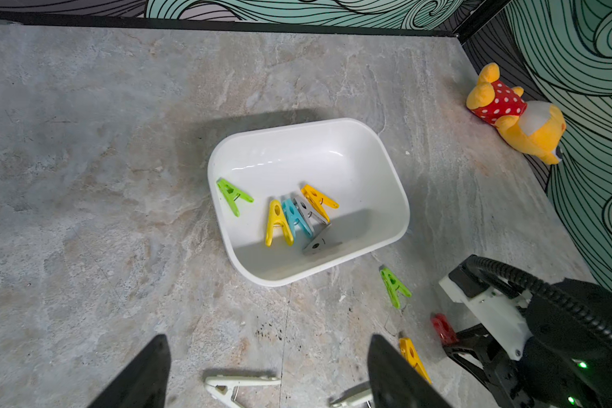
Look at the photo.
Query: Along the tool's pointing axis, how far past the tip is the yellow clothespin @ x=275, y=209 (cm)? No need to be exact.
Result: 25cm along the approach axis.
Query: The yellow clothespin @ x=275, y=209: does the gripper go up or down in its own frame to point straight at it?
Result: Shift down.
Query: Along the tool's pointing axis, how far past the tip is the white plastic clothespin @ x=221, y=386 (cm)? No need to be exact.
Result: 10cm along the approach axis.
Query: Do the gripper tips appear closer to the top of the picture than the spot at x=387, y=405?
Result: Yes.
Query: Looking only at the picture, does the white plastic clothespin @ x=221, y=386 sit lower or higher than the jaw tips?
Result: In the picture, the white plastic clothespin @ x=221, y=386 appears lower than the jaw tips.
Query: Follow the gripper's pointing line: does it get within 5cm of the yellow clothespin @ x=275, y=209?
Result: no
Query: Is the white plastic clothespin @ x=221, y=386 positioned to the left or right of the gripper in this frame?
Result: Hmm, left.
